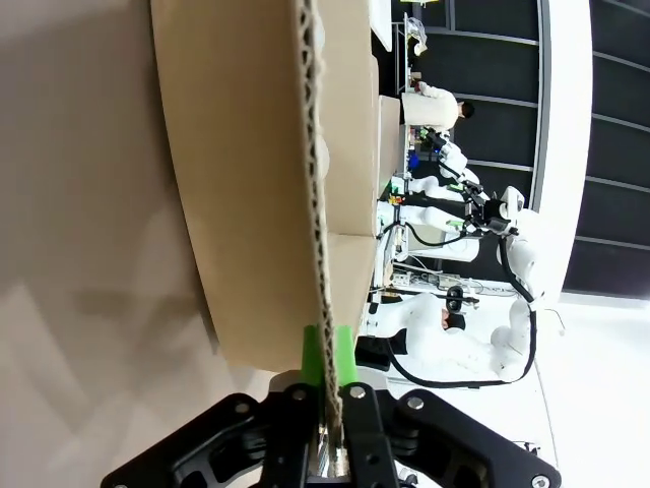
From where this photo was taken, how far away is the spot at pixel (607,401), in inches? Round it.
approximately 108 inches
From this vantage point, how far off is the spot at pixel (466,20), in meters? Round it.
approximately 3.83 meters
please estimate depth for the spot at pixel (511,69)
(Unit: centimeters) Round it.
approximately 385 centimeters
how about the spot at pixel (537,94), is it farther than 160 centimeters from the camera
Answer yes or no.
yes
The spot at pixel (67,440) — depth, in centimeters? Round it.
approximately 15 centimeters
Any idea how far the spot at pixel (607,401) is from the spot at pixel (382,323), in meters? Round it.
approximately 3.43 meters
